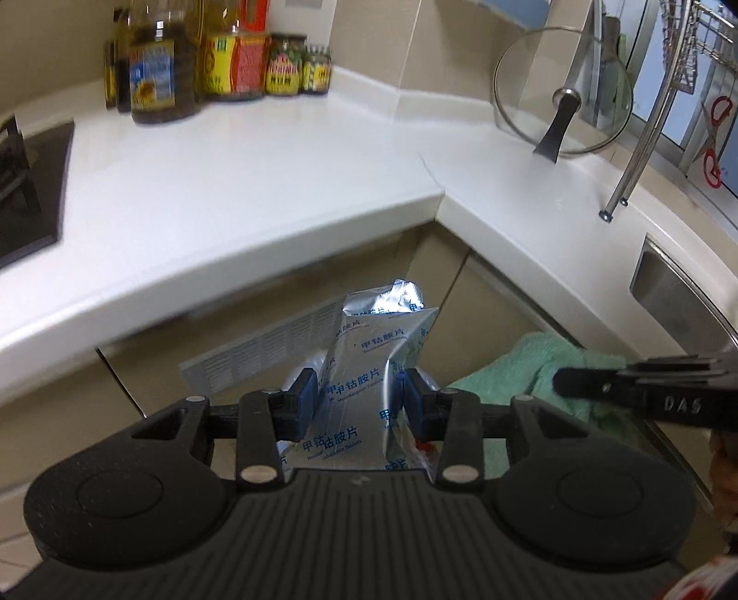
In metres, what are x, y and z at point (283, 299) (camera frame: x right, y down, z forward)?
(-0.079, 0.006, 0.351)

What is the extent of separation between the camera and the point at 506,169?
0.50 m

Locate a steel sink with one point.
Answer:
(683, 300)

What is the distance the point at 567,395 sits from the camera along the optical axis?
0.18m

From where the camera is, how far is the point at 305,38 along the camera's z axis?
1.603ft

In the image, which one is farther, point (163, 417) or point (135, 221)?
point (135, 221)

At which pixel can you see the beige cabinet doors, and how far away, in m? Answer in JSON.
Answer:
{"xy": [286, 296], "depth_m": 0.350}

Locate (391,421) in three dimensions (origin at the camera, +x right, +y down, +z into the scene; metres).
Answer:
(0.012, 0.050, 0.128)

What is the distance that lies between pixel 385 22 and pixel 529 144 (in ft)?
1.49

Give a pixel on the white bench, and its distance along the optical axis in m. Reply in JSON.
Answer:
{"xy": [231, 194], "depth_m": 0.292}

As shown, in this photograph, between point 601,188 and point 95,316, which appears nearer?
point 95,316

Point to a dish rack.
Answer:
(646, 134)

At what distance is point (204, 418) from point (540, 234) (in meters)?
0.39

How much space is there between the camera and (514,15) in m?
0.42

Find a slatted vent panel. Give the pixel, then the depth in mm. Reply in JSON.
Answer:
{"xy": [258, 351], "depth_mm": 382}

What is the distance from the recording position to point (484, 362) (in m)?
0.44

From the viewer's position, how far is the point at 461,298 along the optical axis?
0.44 meters

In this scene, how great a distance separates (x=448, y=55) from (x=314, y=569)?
68.9cm

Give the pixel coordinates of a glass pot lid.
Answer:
[563,93]

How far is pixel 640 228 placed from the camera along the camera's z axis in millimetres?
536

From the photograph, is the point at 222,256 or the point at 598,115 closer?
the point at 222,256

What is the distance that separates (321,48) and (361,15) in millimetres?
102

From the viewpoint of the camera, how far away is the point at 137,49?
30.6 centimetres
